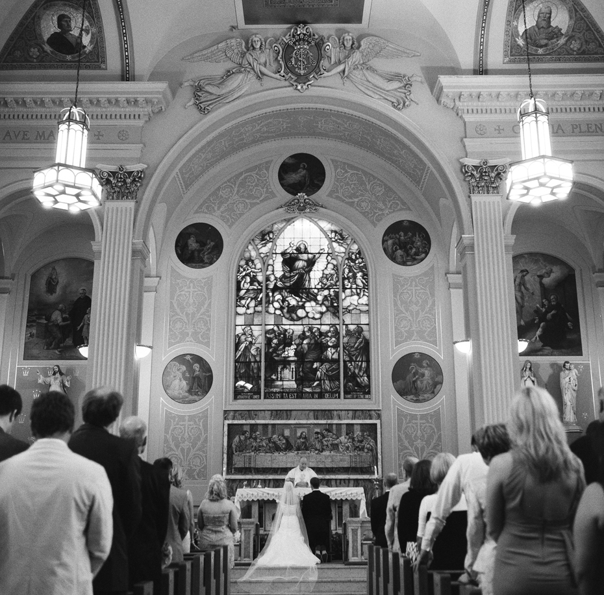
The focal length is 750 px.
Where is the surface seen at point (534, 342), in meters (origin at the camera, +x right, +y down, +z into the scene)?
(4.78, 0.93, 15.35)

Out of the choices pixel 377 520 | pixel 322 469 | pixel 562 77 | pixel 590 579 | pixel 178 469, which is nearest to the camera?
pixel 590 579

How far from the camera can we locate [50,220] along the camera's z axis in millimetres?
15688

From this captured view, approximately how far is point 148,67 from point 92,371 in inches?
212

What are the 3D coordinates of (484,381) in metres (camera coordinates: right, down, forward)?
(2.81, 1.29, 11.49)

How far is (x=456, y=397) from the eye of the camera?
14992 millimetres

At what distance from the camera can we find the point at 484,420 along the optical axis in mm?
11320

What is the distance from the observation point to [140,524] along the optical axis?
4660mm

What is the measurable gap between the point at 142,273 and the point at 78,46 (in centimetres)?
406

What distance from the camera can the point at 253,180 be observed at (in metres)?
16.5

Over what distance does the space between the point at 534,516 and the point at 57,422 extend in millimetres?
2090

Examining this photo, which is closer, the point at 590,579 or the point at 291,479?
the point at 590,579

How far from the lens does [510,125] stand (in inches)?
497

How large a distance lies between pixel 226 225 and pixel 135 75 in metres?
4.22

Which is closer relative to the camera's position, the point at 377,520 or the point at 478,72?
the point at 377,520

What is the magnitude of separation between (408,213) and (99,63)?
7004 millimetres

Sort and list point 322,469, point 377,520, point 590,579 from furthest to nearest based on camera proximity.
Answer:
point 322,469 → point 377,520 → point 590,579

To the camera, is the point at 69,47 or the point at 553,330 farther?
the point at 553,330

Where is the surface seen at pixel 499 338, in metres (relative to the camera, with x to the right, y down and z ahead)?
(3.08, 0.63, 11.63)

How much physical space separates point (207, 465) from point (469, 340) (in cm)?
598

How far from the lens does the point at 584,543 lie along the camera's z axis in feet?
8.21

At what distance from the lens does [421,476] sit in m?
6.19

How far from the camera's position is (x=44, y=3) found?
1267 centimetres
